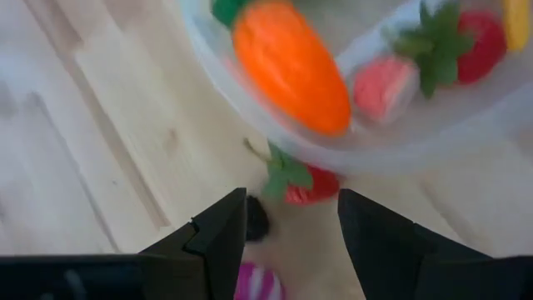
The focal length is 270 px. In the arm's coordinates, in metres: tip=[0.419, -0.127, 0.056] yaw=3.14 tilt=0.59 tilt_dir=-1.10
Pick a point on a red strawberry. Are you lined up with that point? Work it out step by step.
Red strawberry: pixel (308, 185)
Where the gripper would land: (301, 199)
Gap right in the image ≈ 0.004 m
Gap up in the image ≈ 0.006 m
Image right, in the arm's axes = (cos(yaw), sin(yaw)) = (cos(3.14), sin(3.14)) = (-1.000, 0.002)
Image up, in the arm's axes = (-sin(yaw), cos(yaw)) = (-0.002, -1.000)
Move = gap right × image right + gap up × image up = 0.004 × (-1.000, 0.002) + 0.006 × (-0.002, -1.000) = (-0.004, -0.006) m
New position = tip + move = (0.419, -0.127) + (-0.004, -0.006) = (0.415, -0.133) m
Length of the move = √((-0.004)² + (-0.006)²) = 0.007 m
Lined up (within 0.02 m)? 0.007 < 0.02, so yes
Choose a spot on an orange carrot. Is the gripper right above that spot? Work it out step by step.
Orange carrot: pixel (291, 67)
Where the gripper would land: (301, 199)
Gap right in the image ≈ 0.001 m
Gap up in the image ≈ 0.056 m
Image right, in the arm's axes = (cos(yaw), sin(yaw)) = (cos(3.14), sin(3.14)) = (-1.000, 0.002)
Image up, in the arm's axes = (-sin(yaw), cos(yaw)) = (-0.002, -1.000)
Move = gap right × image right + gap up × image up = 0.001 × (-1.000, 0.002) + 0.056 × (-0.002, -1.000) = (-0.001, -0.056) m
New position = tip + move = (0.419, -0.127) + (-0.001, -0.056) = (0.418, -0.183) m
Length of the move = √((-0.001)² + (-0.056)²) = 0.056 m
Lined up (within 0.02 m)? 0.056 ≥ 0.02, so no
